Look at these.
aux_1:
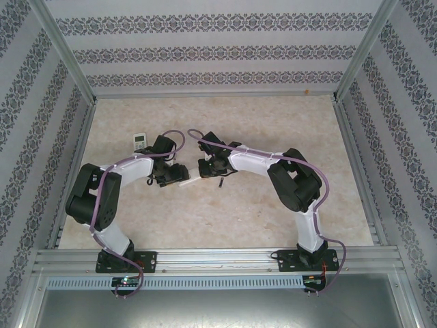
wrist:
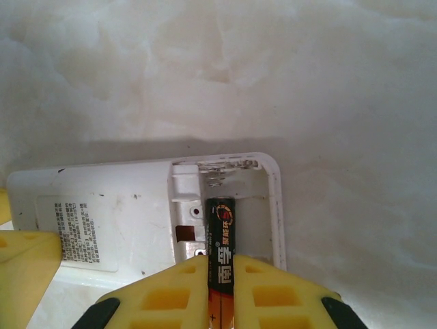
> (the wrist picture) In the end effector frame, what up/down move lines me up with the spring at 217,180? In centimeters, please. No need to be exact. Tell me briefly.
Roughly 2 cm up.
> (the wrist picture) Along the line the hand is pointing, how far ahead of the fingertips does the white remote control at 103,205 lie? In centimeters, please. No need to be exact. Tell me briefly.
2 cm in the pointing direction.
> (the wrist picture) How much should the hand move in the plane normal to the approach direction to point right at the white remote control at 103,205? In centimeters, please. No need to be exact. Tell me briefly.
Correction is 5 cm to the left and 1 cm up.
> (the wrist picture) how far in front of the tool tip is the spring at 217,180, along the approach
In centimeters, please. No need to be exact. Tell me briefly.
Approx. 2 cm.
